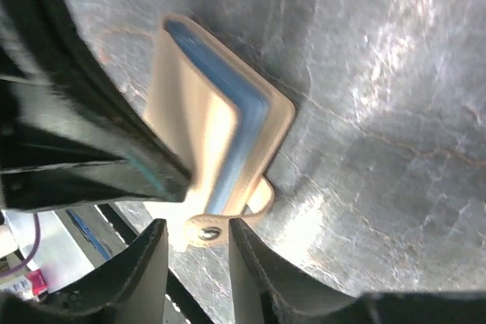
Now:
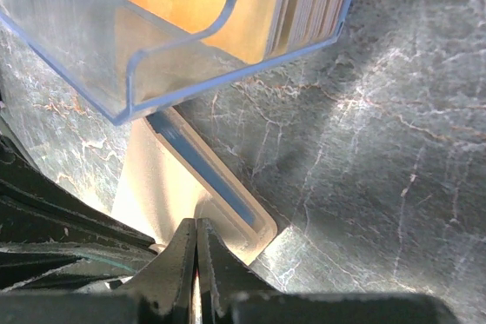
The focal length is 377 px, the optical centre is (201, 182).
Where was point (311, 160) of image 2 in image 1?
[310, 17]
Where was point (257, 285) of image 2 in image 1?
on the gripper
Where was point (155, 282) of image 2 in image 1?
on the gripper
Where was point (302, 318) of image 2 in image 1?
on the gripper
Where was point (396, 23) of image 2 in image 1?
out of view
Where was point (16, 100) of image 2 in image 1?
hidden
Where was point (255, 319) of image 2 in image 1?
on the gripper
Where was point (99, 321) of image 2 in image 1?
on the gripper
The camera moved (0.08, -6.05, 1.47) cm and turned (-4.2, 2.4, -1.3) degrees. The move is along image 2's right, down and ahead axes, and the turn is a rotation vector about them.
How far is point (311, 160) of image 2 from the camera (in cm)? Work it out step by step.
Match in image 1: (310, 17)
Lens distortion: small
Corrected for the turn = (310, 17) rotated by (4.2, -2.4, 1.3) degrees = (301, -12)
Parallax in y = -12 - 160 = -172 px
Pixels from centre = -12 - 182 = -194 px
Depth = (focal length * move down - pixels from centre * move ahead) / parallax = (377 * (-6.05) - (-194) * 1.47) / (-172) = (-2280.85 - (-285.18)) / (-172) = -1995.67 / (-172) = 11.6 cm
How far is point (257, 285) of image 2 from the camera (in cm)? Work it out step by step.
Match in image 1: it moves with the camera, so can't triangulate
Estimated depth: about 8.2 cm
